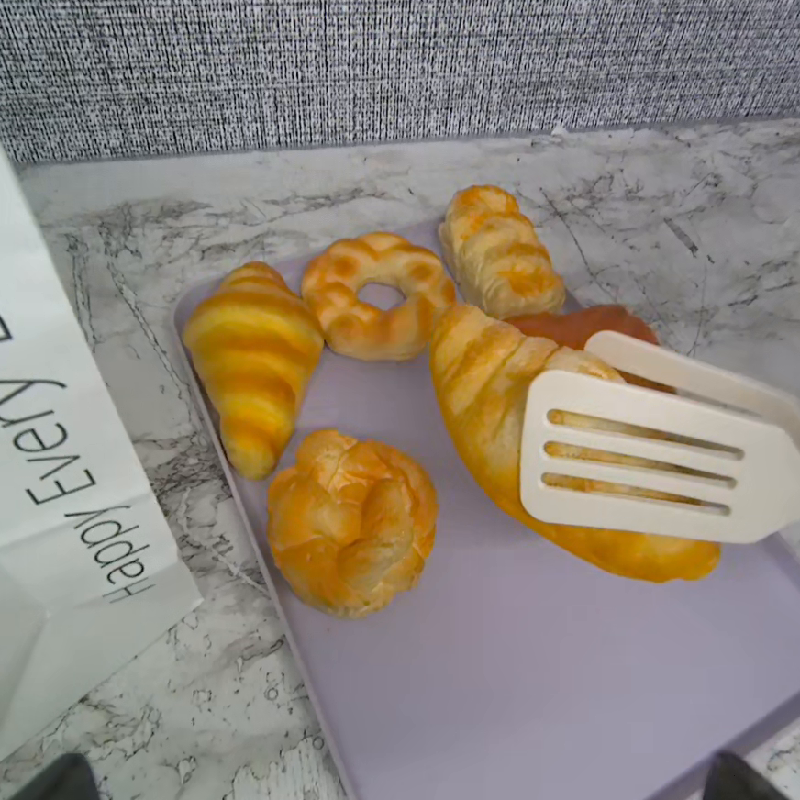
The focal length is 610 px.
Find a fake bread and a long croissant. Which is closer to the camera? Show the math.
Fake bread: at (350, 520), depth ≈ 29.1 cm
Long croissant: at (478, 387), depth ≈ 24.1 cm
Compare the depths: 24.1 < 29.1
Answer: long croissant
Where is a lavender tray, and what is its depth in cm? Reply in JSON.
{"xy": [536, 731], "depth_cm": 29.2}
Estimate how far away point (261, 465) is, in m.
0.344
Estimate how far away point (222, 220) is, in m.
0.478
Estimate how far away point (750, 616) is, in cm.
33.2
